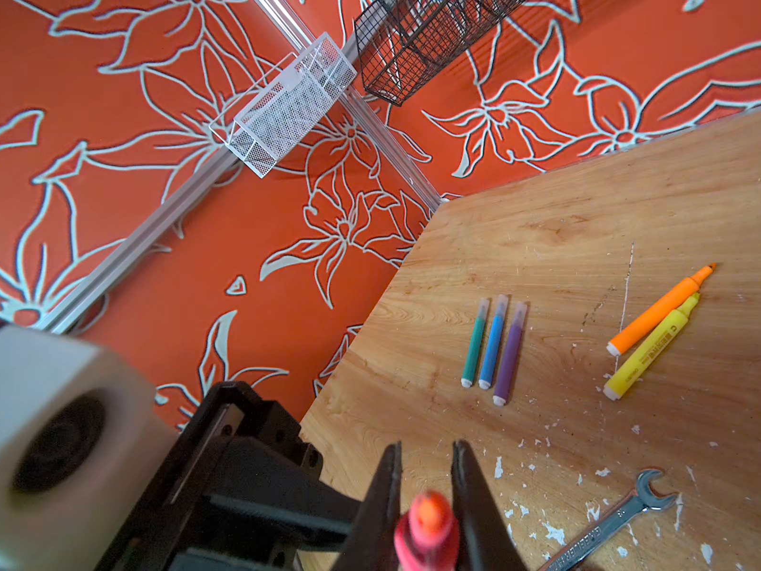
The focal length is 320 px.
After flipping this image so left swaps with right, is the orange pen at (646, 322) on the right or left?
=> left
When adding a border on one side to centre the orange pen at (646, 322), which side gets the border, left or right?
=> right
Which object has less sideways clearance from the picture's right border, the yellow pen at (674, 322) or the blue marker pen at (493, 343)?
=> the yellow pen
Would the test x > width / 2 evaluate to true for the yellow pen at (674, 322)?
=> yes
